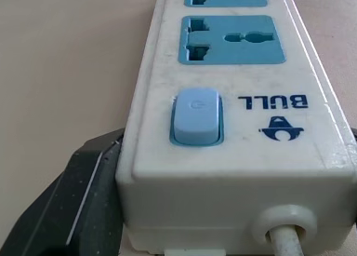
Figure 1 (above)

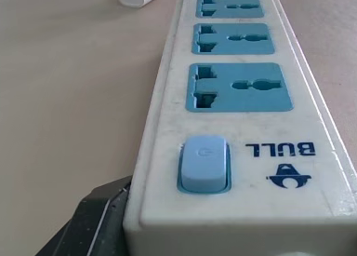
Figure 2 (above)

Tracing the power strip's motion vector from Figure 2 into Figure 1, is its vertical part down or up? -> Up
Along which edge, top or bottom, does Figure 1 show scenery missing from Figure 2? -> Bottom
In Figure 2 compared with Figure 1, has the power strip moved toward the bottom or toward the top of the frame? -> Toward the bottom
